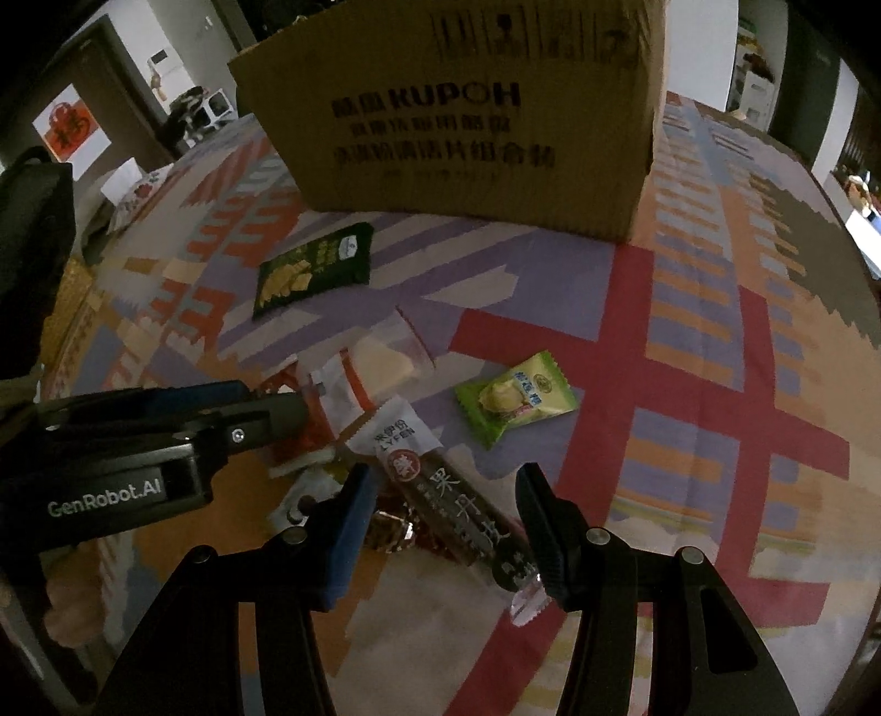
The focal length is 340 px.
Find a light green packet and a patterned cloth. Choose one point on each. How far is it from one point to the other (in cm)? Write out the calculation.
Light green packet: pixel (533, 391), depth ≈ 13.6 cm
Patterned cloth: pixel (714, 346), depth ≈ 13.4 cm
Difference in the image plane ≈ 10.5 cm
Depth difference = 13.6 - 13.4 = 0.2 cm
Straight-line distance = √(difference in the image plane² + depth difference²) = √(10.5² + 0.2²) = 10.5 cm
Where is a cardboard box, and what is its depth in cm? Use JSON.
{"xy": [521, 113], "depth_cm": 11.4}
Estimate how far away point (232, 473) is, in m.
0.158
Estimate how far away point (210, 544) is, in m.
0.143
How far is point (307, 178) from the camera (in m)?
0.197
